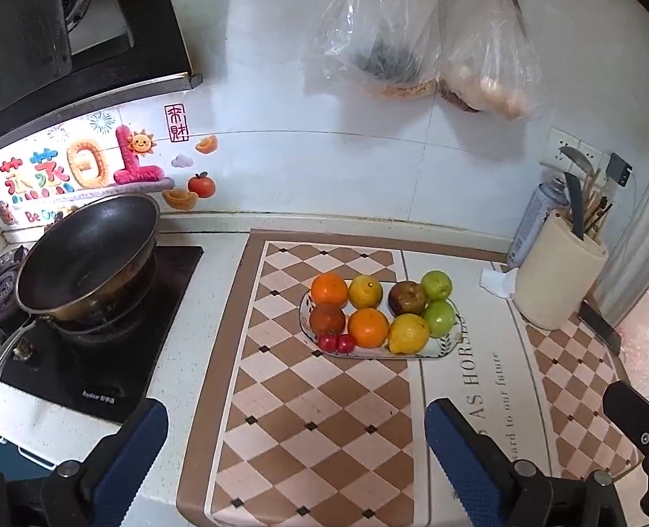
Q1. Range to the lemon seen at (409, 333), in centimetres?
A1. 43.8 centimetres

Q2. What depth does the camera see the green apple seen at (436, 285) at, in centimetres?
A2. 49.9 centimetres

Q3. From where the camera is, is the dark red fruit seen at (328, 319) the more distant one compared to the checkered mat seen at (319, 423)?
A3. yes

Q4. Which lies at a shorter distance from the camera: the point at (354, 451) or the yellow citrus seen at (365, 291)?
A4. the point at (354, 451)

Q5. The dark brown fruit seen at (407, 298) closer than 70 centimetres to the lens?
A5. yes

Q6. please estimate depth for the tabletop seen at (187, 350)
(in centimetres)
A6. 45.7 centimetres

